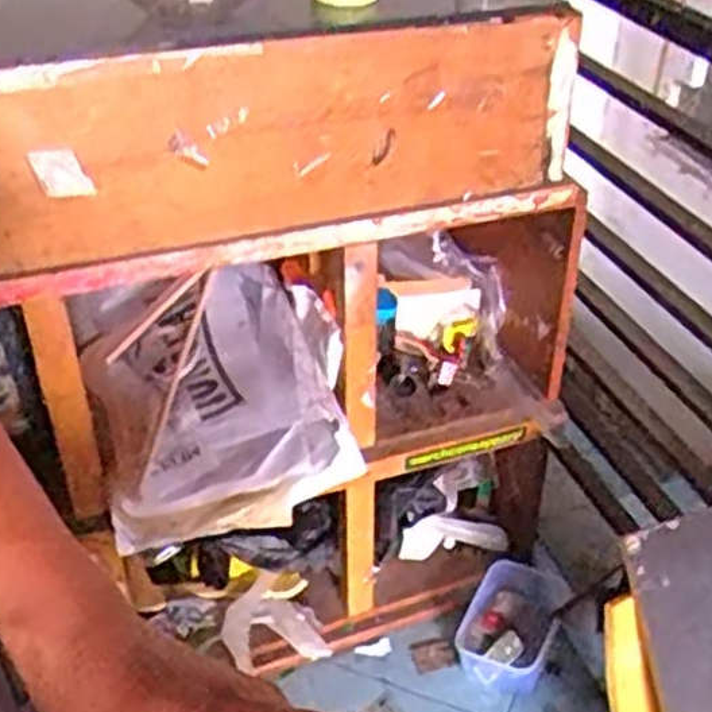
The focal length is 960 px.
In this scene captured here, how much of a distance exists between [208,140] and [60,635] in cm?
69.3

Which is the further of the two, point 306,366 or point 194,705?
point 306,366

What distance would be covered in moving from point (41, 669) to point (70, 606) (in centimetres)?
2.5

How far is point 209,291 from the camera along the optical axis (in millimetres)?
1371

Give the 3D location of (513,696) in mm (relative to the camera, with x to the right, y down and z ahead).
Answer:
(238, 515, 1413)

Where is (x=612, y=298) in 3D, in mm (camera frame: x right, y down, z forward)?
(375, -84, 1371)

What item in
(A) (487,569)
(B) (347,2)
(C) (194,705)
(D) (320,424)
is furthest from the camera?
(A) (487,569)

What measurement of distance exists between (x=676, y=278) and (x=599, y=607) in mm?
436

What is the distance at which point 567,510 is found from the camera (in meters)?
1.53

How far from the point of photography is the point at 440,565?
161.3 centimetres

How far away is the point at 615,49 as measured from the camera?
8.009ft

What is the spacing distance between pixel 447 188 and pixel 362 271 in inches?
5.99

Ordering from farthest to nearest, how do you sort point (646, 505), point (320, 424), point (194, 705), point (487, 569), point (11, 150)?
point (487, 569)
point (646, 505)
point (320, 424)
point (11, 150)
point (194, 705)

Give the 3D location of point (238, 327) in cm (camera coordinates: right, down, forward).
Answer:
(-15.9, -3.9, 133.1)

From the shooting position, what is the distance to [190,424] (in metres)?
1.25

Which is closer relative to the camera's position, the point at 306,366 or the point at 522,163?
the point at 522,163

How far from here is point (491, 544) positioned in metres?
1.60

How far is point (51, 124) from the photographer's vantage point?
36.64 inches

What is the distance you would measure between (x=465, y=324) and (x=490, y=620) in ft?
1.58

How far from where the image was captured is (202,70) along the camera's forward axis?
957 mm

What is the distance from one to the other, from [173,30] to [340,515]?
737 millimetres

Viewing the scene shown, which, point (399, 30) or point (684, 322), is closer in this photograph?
point (399, 30)

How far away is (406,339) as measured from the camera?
56.77 inches
